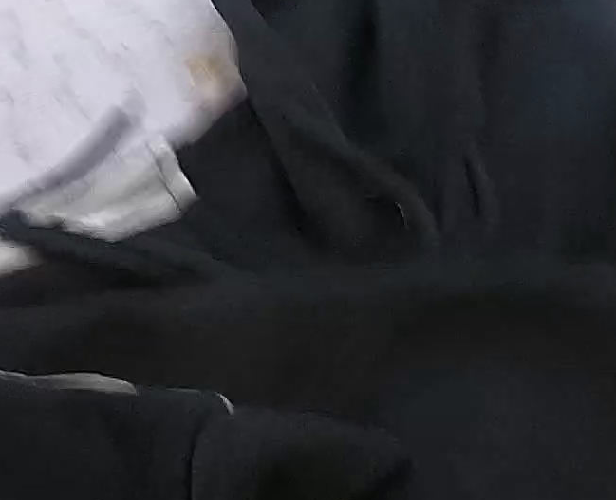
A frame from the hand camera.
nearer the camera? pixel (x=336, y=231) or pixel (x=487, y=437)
pixel (x=487, y=437)

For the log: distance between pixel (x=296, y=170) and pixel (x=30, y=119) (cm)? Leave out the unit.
17.6

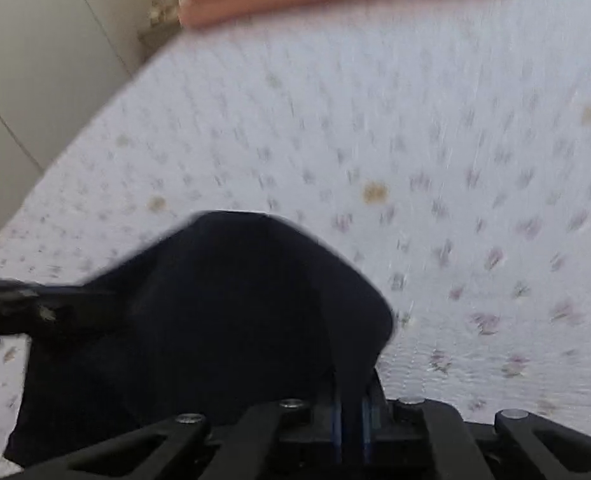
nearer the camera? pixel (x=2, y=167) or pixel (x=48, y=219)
pixel (x=48, y=219)

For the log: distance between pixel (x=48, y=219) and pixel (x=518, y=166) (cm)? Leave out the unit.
55.3

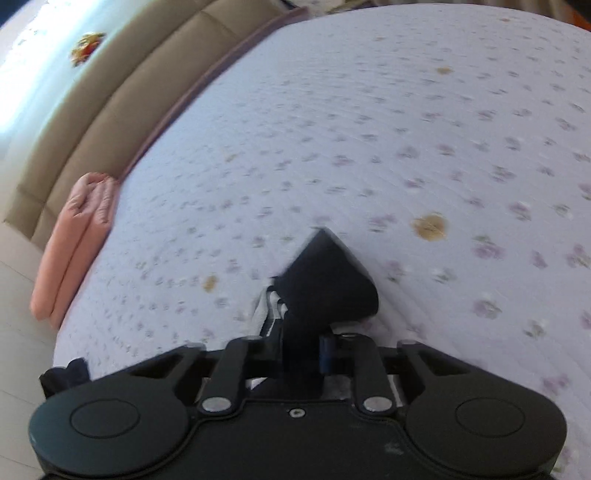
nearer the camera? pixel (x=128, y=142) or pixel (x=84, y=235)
pixel (x=84, y=235)

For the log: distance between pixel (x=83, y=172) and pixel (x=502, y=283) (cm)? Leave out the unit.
151.8

